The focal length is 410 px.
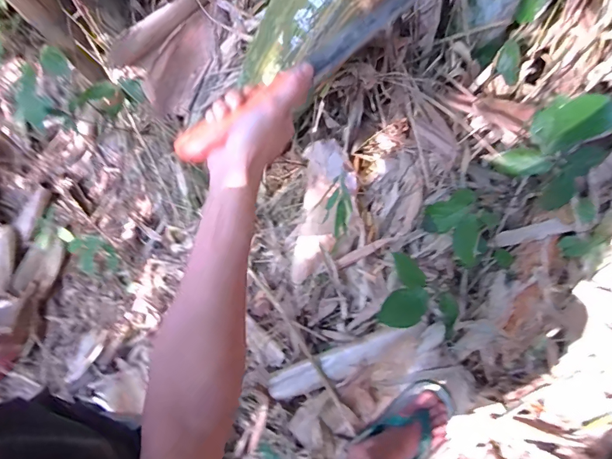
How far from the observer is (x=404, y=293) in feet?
2.209

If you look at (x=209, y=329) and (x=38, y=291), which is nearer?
(x=209, y=329)

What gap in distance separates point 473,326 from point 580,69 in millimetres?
501

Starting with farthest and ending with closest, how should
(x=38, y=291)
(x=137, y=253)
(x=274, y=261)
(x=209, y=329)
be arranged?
(x=38, y=291) > (x=137, y=253) > (x=274, y=261) > (x=209, y=329)

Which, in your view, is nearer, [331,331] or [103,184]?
[331,331]

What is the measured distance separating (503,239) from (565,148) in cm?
25.6

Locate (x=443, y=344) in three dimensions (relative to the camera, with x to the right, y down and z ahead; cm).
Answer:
(27.9, 23.4, 82.2)

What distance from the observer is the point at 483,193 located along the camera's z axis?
2.520ft

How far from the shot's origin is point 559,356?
752mm

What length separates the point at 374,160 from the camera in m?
0.881

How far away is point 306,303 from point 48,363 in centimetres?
151.8

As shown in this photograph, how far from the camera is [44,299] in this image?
199.8 cm

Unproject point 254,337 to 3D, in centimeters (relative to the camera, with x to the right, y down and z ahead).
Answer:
(-13.1, 27.2, 102.5)

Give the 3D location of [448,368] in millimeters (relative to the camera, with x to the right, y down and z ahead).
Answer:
(292, 284, 832)

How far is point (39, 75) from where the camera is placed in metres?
2.316

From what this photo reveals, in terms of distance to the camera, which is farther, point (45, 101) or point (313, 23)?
point (45, 101)

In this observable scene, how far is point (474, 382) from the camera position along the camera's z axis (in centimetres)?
80.0

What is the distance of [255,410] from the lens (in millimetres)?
1068

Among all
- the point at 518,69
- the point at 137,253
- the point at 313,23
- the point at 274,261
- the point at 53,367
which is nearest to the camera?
the point at 313,23

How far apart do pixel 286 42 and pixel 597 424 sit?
817 millimetres

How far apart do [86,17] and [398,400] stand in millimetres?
1137

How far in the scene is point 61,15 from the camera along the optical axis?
99.8cm

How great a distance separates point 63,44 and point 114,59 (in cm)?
27.4
